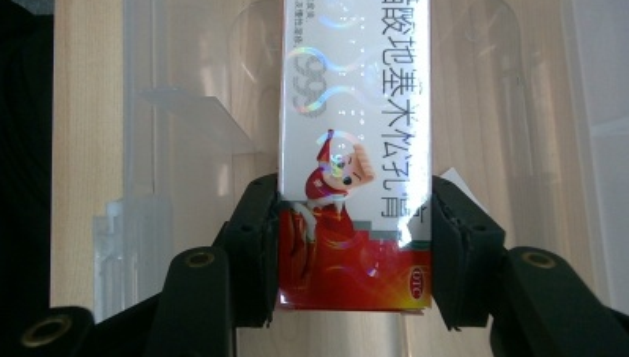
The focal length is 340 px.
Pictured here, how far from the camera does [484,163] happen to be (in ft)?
0.643

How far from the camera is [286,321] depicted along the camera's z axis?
18.8 centimetres

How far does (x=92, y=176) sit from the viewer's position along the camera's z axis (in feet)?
0.639

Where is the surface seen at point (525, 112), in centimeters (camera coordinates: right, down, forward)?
(12.5, -3.9, 19.9)

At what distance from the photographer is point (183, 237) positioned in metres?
0.192

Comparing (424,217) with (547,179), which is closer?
(424,217)

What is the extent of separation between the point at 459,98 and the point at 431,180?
0.434 ft

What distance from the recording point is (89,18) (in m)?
0.203

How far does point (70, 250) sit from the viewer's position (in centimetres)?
19.1

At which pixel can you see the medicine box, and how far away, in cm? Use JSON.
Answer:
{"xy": [357, 147], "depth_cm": 8.9}

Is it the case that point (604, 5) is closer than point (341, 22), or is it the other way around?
point (341, 22)

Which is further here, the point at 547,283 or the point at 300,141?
the point at 300,141

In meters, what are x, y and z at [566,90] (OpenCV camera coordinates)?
(0.150, -0.052, 0.201)

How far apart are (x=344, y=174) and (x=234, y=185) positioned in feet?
0.388

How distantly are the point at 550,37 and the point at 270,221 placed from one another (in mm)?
219

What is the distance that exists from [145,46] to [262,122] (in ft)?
0.272

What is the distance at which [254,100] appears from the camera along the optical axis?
19.9 cm

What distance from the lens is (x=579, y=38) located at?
204 mm
